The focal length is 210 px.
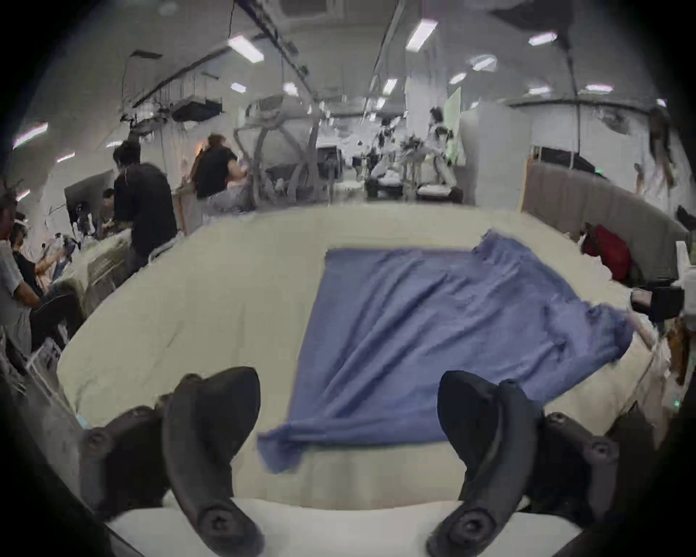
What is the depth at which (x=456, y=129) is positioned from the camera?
264.4 centimetres

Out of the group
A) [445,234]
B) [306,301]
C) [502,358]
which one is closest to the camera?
[502,358]

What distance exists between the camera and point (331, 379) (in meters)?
0.229

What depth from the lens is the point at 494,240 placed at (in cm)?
50.2

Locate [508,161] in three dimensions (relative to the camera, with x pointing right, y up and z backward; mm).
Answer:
(2408, 1786, -2167)

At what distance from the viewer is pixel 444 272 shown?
0.413 meters

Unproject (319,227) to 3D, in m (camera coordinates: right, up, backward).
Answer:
(-0.106, 0.184, -0.722)

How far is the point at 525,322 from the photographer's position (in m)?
0.271

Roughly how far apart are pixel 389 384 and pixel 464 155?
3829mm

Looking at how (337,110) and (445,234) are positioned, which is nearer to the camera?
(445,234)

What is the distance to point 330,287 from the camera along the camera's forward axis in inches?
15.45

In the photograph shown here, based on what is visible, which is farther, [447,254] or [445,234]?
[445,234]

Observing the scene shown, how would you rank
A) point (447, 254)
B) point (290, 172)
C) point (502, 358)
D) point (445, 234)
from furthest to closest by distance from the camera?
point (290, 172) → point (445, 234) → point (447, 254) → point (502, 358)

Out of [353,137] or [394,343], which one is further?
[353,137]

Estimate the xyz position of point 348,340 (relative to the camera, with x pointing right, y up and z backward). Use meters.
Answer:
(0.000, -0.085, -0.280)

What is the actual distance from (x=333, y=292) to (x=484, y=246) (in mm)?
440

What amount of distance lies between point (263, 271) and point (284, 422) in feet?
1.175

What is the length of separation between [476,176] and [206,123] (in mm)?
7567

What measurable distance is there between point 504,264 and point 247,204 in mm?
1645

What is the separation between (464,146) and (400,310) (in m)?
3.780

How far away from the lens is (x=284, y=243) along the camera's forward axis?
24.13 inches

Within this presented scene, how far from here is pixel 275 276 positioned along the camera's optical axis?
17.54 inches

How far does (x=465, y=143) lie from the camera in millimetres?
2590
